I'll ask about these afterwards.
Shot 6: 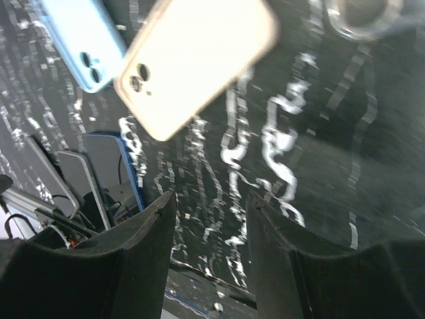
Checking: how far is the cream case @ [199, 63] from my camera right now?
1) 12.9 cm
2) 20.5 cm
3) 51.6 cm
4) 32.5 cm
2
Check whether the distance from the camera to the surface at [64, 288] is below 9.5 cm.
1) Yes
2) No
1
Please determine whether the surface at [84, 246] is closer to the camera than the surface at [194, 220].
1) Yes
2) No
1
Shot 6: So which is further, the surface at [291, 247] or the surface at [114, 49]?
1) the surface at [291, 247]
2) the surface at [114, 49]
2
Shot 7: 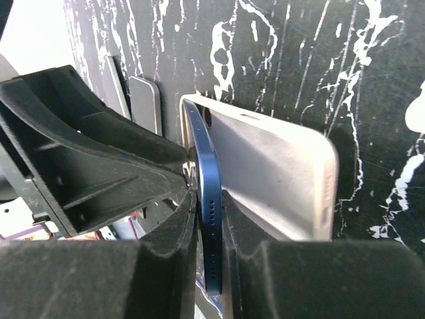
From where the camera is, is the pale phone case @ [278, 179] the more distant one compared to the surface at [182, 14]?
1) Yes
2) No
2
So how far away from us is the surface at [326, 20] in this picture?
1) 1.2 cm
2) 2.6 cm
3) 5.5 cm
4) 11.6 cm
4
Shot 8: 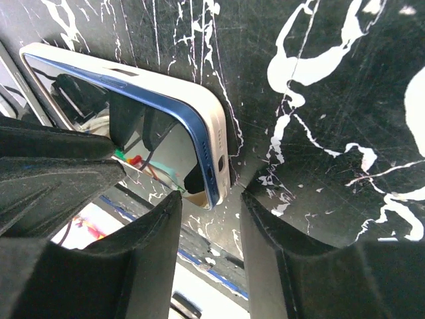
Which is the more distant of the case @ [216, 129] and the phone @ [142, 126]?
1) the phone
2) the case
1
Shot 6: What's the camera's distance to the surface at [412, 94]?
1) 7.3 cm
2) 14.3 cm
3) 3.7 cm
2
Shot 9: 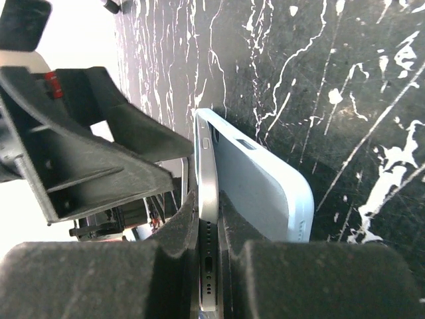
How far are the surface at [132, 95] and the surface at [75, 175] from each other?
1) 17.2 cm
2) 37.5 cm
2
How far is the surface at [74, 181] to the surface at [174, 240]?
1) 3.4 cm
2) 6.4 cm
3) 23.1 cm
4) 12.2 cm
4
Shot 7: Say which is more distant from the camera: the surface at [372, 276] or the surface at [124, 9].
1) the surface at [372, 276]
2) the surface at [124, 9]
2
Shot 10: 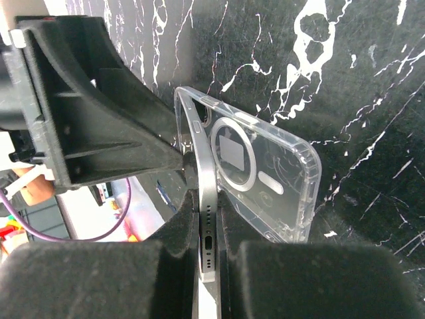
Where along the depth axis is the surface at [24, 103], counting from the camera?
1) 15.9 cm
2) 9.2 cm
1
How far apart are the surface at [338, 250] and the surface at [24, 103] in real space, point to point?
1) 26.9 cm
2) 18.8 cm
2
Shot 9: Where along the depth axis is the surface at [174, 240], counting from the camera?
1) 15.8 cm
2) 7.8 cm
2
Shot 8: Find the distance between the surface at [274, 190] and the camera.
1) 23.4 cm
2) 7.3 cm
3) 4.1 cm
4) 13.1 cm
4
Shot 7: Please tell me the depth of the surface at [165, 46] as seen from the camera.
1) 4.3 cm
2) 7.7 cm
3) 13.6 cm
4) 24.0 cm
4
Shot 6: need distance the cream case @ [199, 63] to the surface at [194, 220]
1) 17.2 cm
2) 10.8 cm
1
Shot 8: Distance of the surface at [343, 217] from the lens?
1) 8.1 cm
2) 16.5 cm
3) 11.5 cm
3
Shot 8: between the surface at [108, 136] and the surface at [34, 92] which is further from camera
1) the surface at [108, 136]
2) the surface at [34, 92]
2
